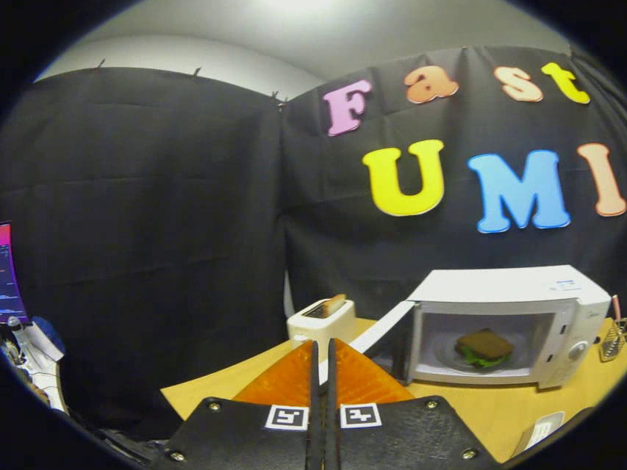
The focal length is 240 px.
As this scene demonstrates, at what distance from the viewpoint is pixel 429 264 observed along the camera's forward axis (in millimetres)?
772

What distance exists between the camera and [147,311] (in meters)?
0.681

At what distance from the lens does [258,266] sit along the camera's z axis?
1.052 metres

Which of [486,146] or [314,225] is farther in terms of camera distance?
[314,225]

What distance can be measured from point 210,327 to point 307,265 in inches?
21.18

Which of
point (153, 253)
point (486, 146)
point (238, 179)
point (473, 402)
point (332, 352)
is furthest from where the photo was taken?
point (238, 179)

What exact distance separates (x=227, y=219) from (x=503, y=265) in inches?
41.65

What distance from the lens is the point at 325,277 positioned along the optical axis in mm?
1046

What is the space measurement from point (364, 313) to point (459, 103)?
1.058 m

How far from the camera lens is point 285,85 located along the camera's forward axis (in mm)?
1886

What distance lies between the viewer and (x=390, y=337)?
0.997ft

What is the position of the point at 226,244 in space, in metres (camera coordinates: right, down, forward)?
(-0.359, 0.040, 0.953)

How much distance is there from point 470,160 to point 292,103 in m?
1.010

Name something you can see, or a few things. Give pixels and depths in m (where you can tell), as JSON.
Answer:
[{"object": "boxy white microwave", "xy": [509, 325]}, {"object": "small wire grater", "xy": [616, 337]}, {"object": "white toaster", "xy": [320, 322], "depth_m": 0.551}, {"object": "pale wooden counter", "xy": [495, 414]}]

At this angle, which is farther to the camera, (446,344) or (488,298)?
(446,344)

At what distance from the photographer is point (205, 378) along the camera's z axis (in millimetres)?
512

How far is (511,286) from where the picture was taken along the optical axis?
34.4 centimetres

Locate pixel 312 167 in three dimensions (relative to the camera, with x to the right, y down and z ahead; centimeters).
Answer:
(-0.6, -36.8, 109.5)
